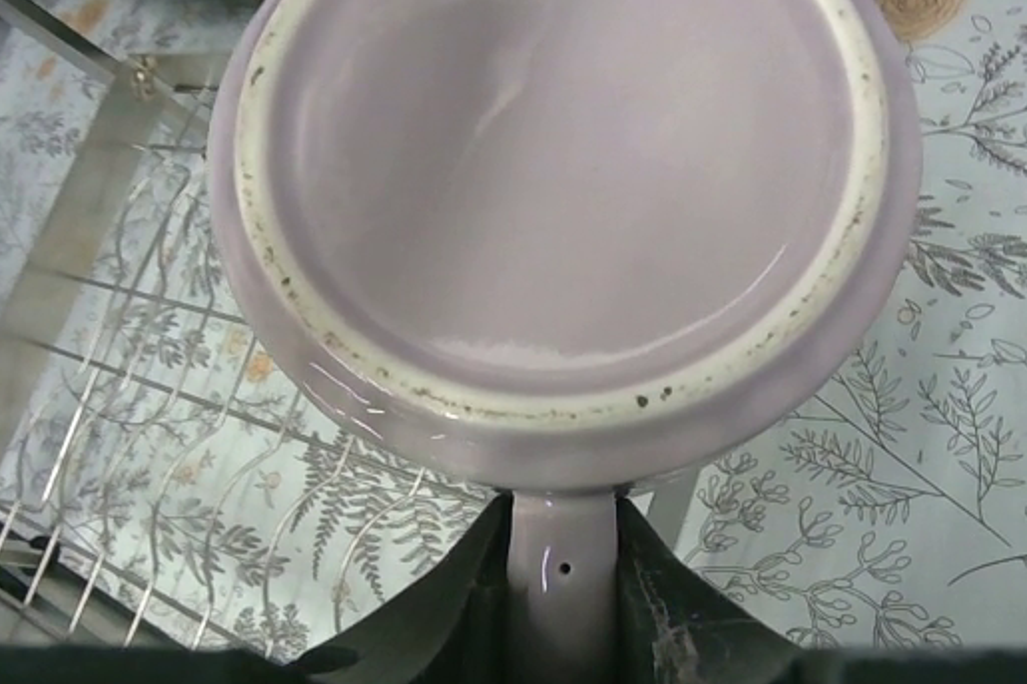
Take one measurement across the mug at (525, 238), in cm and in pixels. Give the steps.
True size ≈ 9.0 cm
Endpoints: (239, 47), (785, 412)
Size in pixels = √((785 − 239)² + (412 − 47)²) = 657 px
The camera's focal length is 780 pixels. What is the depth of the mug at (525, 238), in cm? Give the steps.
Distance from the camera = focal length × true size ÷ size in pixels = 780 × 9.0 ÷ 657 = 10.7 cm
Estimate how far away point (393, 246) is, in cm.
10.5
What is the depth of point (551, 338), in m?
0.101
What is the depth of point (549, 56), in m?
0.111
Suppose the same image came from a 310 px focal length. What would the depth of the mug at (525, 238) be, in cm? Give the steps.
Distance from the camera = focal length × true size ÷ size in pixels = 310 × 9.0 ÷ 657 = 4.2 cm
